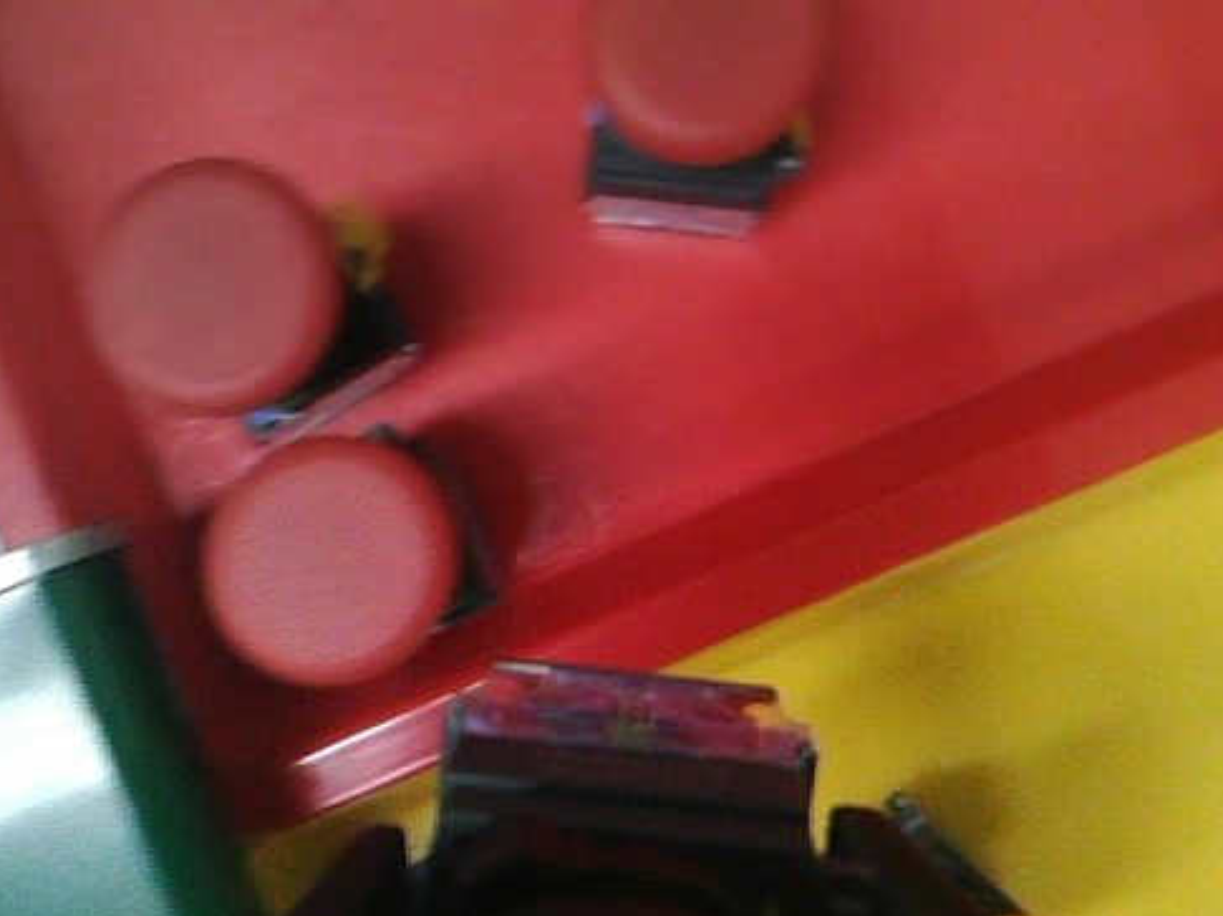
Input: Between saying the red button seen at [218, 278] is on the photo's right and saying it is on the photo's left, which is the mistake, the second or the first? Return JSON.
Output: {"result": "the first"}
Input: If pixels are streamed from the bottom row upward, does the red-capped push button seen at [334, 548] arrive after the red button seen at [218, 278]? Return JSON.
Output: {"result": "no"}
